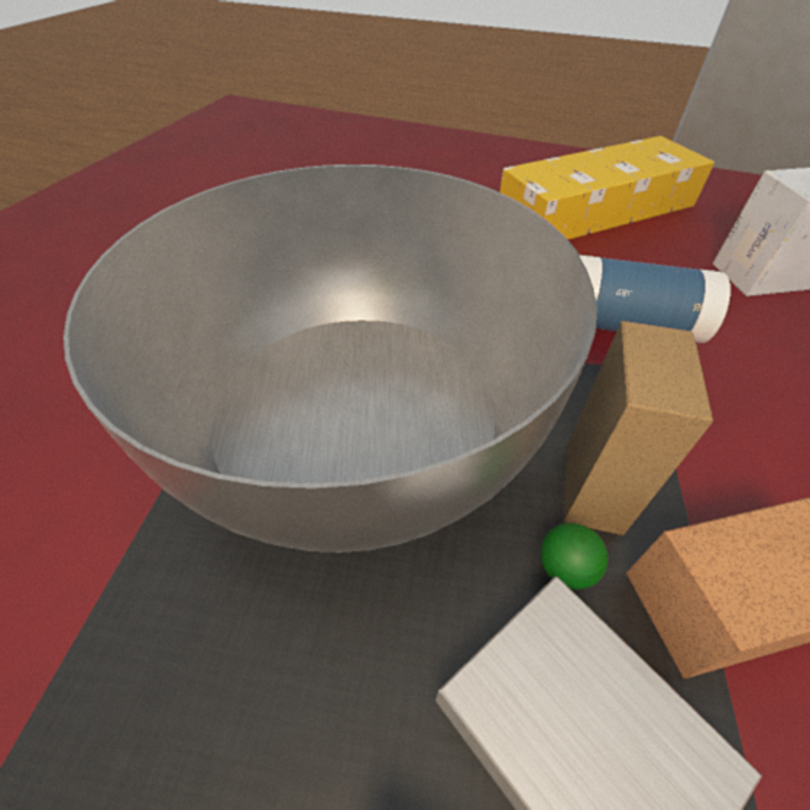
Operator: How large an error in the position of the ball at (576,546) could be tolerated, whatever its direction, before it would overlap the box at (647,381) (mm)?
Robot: 10 mm.
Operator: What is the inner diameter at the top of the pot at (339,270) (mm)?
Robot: 234 mm.
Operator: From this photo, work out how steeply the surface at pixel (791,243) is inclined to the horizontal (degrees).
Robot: 90°.
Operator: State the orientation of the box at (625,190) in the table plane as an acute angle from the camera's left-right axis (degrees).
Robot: 25°.
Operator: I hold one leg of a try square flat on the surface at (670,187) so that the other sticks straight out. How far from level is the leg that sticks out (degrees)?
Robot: 0°.
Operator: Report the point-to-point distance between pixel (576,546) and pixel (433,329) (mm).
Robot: 188 mm.
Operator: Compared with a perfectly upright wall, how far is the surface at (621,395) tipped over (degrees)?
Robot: 2°.
